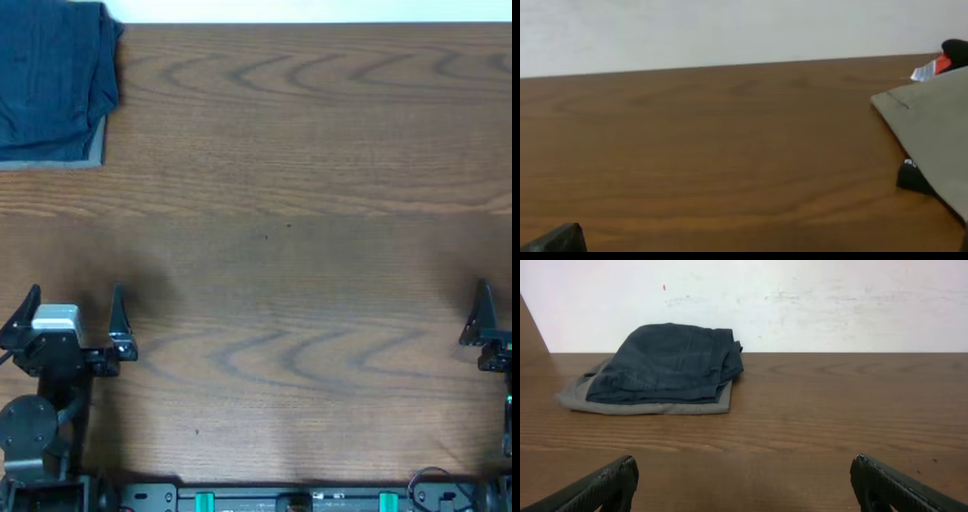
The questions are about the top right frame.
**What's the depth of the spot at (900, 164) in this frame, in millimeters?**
approximately 382 millimeters

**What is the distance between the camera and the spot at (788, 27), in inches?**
approximately 22.7 inches

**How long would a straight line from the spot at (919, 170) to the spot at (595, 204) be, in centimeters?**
approximately 30.7 centimeters

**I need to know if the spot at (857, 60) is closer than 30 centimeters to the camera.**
no

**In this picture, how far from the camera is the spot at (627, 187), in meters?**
approximately 0.381 meters

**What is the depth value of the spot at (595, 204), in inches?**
approximately 14.3 inches

